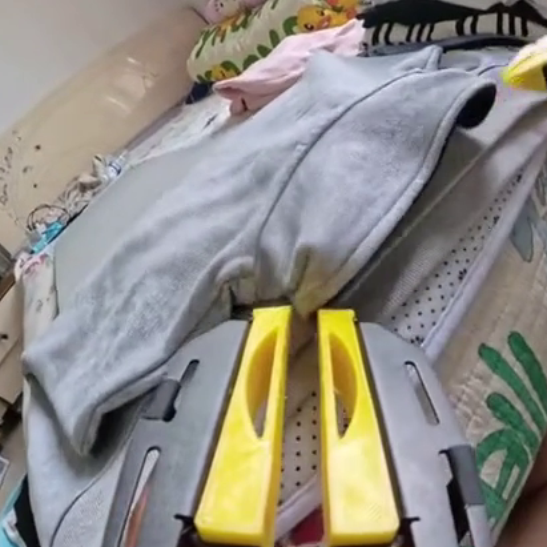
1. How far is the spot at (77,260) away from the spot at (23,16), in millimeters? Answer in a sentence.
In the real scene, the spot at (77,260) and the spot at (23,16) are separated by 3548 millimeters, point to point.
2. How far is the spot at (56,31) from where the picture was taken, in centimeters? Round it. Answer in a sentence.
From the viewpoint of this photo, the spot at (56,31) is 306 centimeters away.
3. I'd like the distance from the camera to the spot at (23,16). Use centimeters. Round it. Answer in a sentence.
The range from the camera to the spot at (23,16) is 282 centimeters.
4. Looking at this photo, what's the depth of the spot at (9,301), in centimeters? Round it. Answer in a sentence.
The depth of the spot at (9,301) is 243 centimeters.
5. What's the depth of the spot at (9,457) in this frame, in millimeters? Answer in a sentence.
From the lens, the spot at (9,457) is about 2359 millimeters away.
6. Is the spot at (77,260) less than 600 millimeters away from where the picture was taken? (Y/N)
N
